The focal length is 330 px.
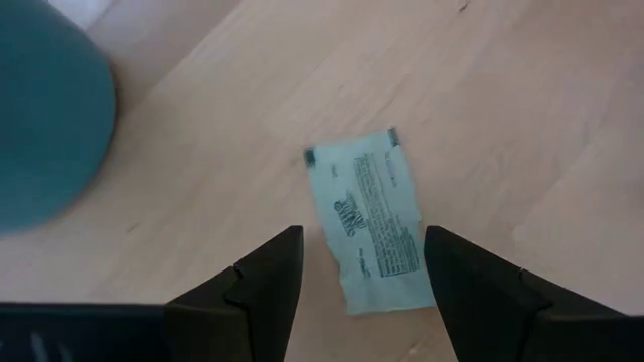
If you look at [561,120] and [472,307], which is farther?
[561,120]

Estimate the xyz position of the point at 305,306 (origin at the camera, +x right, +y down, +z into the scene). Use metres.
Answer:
(-0.007, 0.044, 0.117)

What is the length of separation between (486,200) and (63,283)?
166 millimetres

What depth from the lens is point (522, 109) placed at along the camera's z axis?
124mm

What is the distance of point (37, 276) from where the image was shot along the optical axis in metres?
0.13

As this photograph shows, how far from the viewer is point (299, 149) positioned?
0.426 ft

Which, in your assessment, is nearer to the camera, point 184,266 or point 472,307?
point 472,307

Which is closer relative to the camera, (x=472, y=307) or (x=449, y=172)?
(x=472, y=307)

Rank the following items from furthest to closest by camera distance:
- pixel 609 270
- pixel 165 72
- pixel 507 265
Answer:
pixel 165 72, pixel 609 270, pixel 507 265

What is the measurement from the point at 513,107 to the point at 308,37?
8.8cm

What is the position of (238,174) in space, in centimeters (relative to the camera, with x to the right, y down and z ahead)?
(-3.4, -0.4, 13.0)

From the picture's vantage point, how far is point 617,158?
4.60 inches

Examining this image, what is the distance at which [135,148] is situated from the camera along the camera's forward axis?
13.7 centimetres

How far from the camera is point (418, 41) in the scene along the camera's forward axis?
0.441 feet

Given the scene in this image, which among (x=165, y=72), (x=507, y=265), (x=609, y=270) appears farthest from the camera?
(x=165, y=72)

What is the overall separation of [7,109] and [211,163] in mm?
63

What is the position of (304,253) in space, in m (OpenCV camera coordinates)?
(-0.008, 0.026, 0.121)

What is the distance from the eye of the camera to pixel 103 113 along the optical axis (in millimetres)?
133

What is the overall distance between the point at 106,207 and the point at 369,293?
0.11m

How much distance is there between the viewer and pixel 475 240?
0.12 metres

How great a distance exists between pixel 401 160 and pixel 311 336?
0.07 m

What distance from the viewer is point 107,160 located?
13.7 centimetres

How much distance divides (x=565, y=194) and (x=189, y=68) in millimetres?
158
